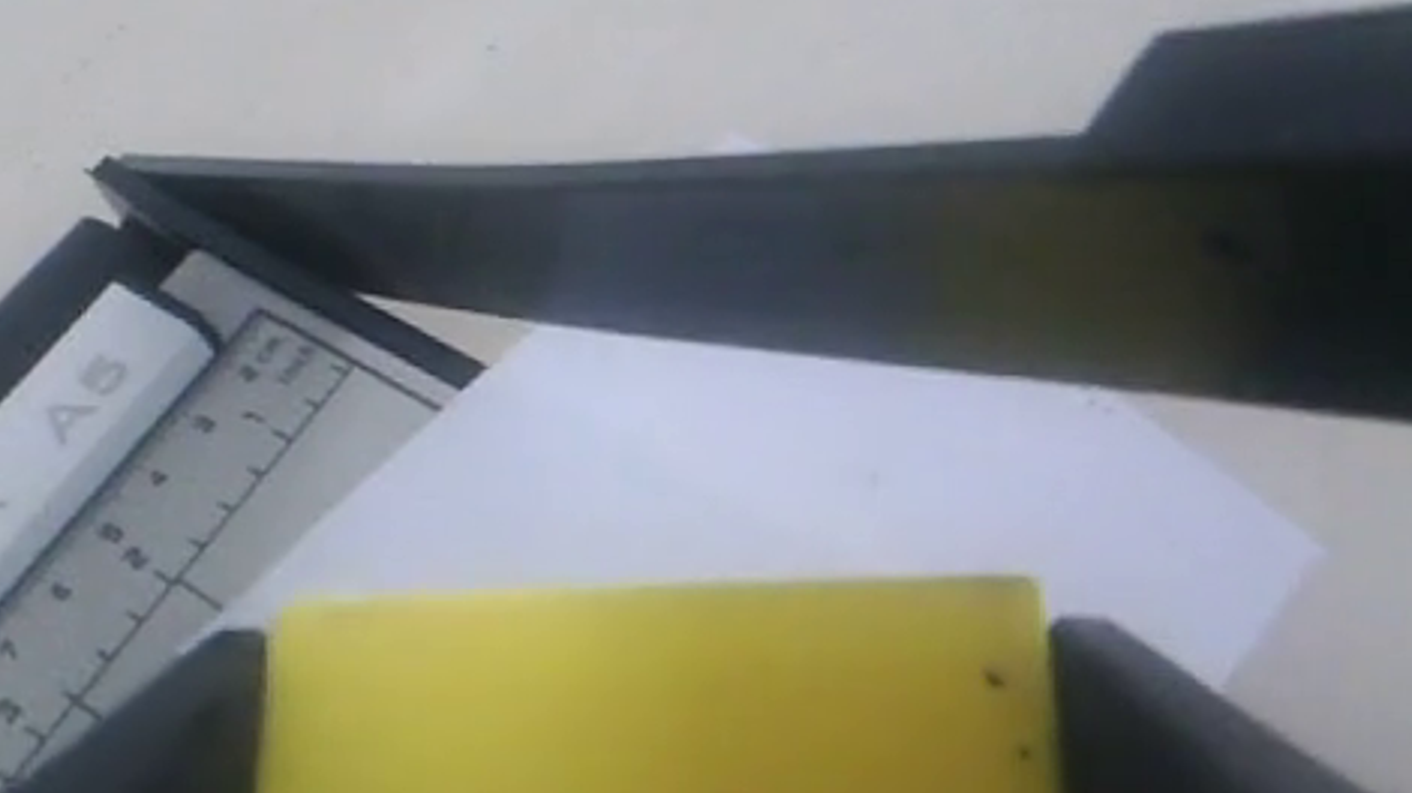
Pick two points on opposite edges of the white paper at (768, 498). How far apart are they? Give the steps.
True span ≈ 13.6 cm
Opposite edges: (376, 474), (1303, 531)
Span in pixels = sqrt((1303 - 376)^2 + (531 - 474)^2) = 929 px
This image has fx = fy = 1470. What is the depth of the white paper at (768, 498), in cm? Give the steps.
Distance = focal length * true span / span in pixels = 1470 * 13.6 / 929 = 21.5 cm
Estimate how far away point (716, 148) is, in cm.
27.0
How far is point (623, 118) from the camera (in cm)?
27.7
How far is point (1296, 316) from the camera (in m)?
0.100
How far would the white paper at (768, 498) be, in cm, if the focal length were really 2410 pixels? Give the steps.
Distance = focal length * true span / span in pixels = 2410 * 13.6 / 929 = 35.3 cm
